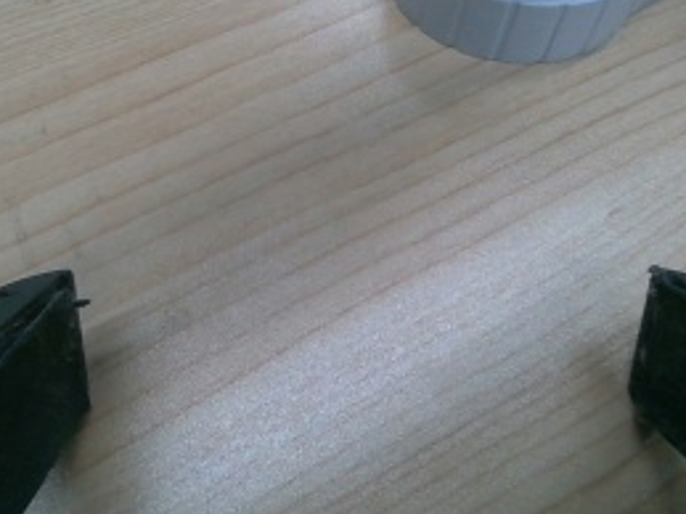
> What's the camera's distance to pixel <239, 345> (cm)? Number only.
9.9
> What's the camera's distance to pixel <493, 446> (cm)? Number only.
9.4
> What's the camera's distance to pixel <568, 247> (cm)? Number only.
11.1
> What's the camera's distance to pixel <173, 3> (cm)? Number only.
13.5
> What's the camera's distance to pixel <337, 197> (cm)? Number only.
11.3
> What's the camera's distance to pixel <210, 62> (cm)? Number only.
12.7
